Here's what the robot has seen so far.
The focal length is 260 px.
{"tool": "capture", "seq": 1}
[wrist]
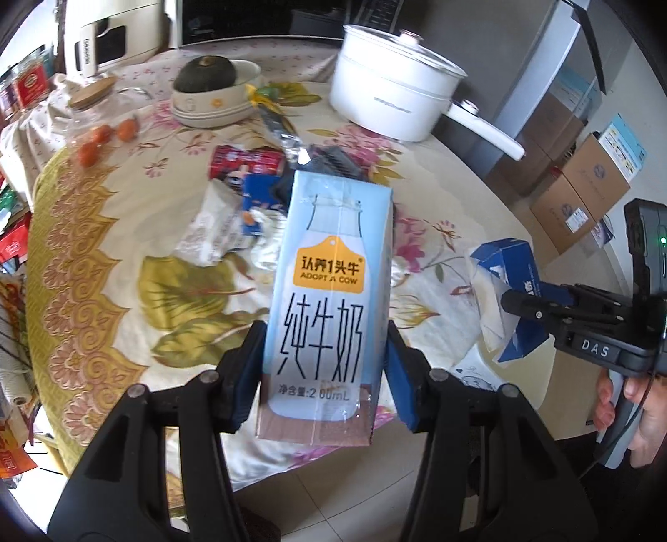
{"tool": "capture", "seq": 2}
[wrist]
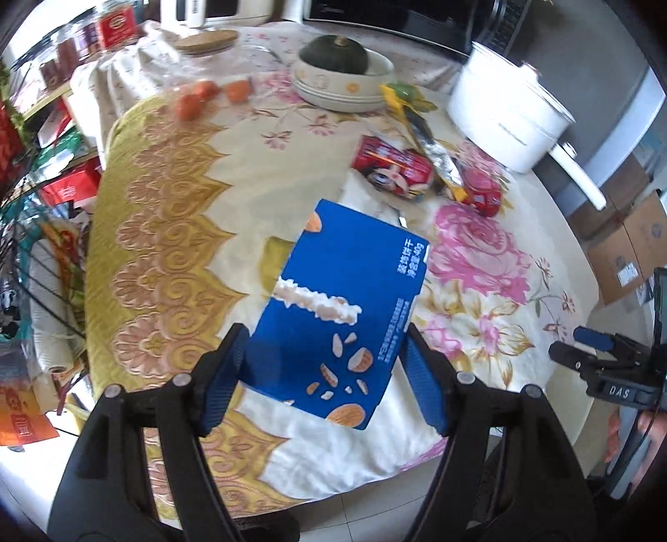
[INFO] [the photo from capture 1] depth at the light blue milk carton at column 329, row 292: 97 millimeters
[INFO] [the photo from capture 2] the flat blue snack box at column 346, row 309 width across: 57 millimeters
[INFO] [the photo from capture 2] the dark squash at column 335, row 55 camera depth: 265 millimeters
